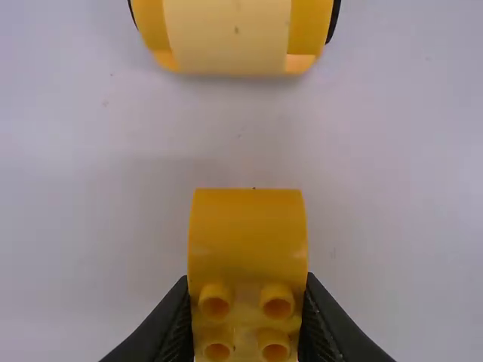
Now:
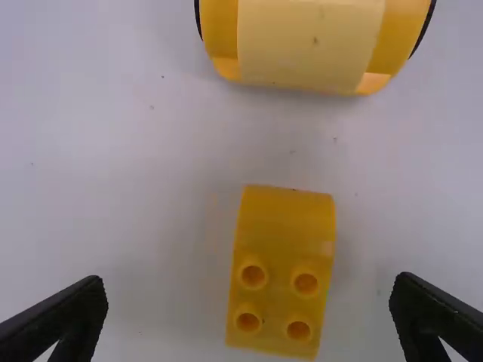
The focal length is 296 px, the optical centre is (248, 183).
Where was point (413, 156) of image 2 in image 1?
[350, 127]
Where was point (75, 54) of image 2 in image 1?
[19, 56]
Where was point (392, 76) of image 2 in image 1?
[317, 56]
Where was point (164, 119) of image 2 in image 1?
[116, 113]
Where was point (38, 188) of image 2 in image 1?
[1, 192]
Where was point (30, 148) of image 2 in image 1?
out of view
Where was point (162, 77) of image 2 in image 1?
[109, 73]
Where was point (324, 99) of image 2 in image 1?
[264, 82]
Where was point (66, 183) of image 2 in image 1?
[29, 184]
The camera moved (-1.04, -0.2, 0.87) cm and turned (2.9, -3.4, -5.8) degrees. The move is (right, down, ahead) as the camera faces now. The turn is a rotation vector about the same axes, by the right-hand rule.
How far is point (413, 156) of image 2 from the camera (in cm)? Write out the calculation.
Match in image 1: (350, 127)
Lens distortion: small
With the camera's turn undone = (350, 127) rotated by (-2.9, 3.4, 5.8) degrees = (374, 153)
Parallax in x = 374 - 413 = -39 px
Pixels from centre = 374 - 248 = 126 px
Depth = (focal length · move right - pixels from centre · move ahead) / parallax = (296 · (-1.04) - 126 · 0.87) / (-39) = (-307.84 - 109.62) / (-39) = -417.46 / (-39) = 10.7 cm
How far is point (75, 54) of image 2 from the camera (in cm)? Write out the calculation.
Match in image 1: (19, 56)
Lens distortion: small
With the camera's turn undone = (19, 56) rotated by (-2.9, 3.4, 5.8) degrees = (62, 58)
Parallax in x = 62 - 75 = -13 px
Pixels from centre = 62 - 248 = -186 px
Depth = (focal length · move right - pixels from centre · move ahead) / parallax = (296 · (-1.04) - (-186) · 0.87) / (-13) = (-307.84 - (-161.82)) / (-13) = -146.02 / (-13) = 11.2 cm
